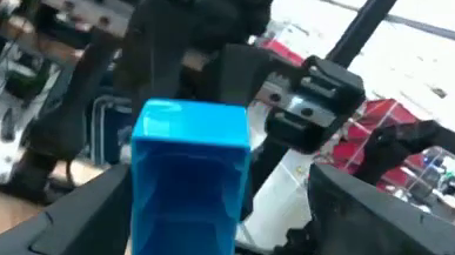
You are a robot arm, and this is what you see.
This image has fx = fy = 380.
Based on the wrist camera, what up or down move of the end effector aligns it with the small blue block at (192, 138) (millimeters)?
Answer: up 16 mm
